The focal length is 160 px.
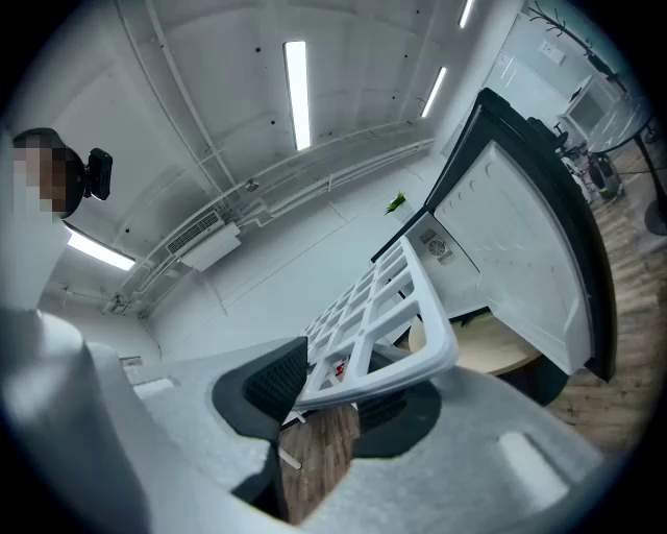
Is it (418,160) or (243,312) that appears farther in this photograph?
(418,160)

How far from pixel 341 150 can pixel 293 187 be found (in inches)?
50.29

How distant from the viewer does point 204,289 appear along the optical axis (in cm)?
239.8

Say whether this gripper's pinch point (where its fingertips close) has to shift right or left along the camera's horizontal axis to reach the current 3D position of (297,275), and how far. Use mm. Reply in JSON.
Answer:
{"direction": "left", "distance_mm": 560}

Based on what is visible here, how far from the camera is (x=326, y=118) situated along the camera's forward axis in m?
2.358

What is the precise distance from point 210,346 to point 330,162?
4131 millimetres

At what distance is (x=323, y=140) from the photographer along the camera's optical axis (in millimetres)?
2789

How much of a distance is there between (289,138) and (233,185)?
4.085ft

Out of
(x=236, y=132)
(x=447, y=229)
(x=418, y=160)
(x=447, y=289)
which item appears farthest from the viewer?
(x=418, y=160)

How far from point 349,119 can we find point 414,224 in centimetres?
357.9

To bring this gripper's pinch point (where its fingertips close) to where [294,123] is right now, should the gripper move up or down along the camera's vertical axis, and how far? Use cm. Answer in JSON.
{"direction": "up", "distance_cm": 156.9}

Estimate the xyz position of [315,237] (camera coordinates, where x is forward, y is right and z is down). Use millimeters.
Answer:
(2780, -298, -482)

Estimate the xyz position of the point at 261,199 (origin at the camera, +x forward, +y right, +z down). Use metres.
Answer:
(2.247, -1.108, -1.009)

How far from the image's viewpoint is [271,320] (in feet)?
7.602

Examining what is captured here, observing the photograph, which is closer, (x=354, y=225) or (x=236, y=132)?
(x=236, y=132)

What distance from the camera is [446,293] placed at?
750 millimetres

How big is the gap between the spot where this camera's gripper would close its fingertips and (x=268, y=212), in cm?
248.6

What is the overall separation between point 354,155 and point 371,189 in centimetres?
81.4

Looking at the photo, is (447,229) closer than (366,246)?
Yes

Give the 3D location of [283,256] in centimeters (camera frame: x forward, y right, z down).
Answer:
(264.9, -82.6, -14.1)

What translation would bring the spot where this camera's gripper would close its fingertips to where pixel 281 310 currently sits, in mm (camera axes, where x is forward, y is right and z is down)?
(2268, -782, 675)

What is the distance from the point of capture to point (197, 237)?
183.0 cm

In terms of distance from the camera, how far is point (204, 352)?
207.1cm

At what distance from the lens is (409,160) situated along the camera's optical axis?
3.629 m

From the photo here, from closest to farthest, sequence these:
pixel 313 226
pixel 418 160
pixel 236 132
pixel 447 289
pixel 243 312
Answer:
pixel 447 289, pixel 236 132, pixel 243 312, pixel 313 226, pixel 418 160

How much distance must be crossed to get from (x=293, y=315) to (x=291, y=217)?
1.783 metres

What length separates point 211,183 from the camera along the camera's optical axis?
1.765 m
